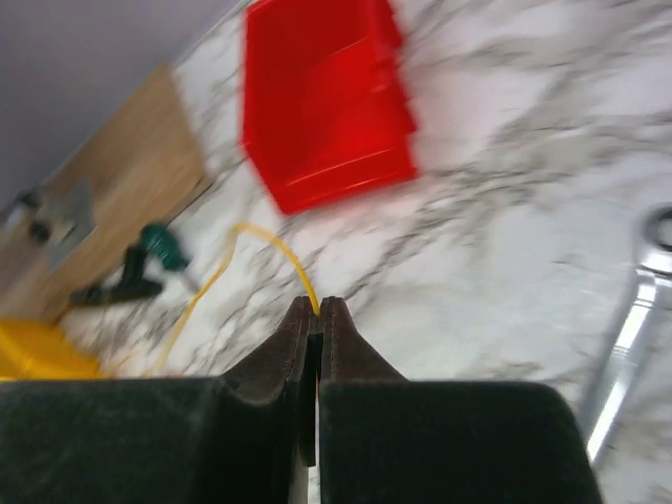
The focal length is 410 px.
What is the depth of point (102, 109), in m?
0.568
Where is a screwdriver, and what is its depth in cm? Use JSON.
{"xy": [160, 242], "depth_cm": 41.0}
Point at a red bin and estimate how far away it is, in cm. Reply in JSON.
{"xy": [328, 120], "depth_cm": 37.6}
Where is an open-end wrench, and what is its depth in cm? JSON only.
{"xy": [649, 293], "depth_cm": 22.5}
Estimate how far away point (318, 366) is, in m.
0.086
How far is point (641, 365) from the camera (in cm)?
22.0
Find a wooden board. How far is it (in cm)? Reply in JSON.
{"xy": [141, 163], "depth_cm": 49.0}
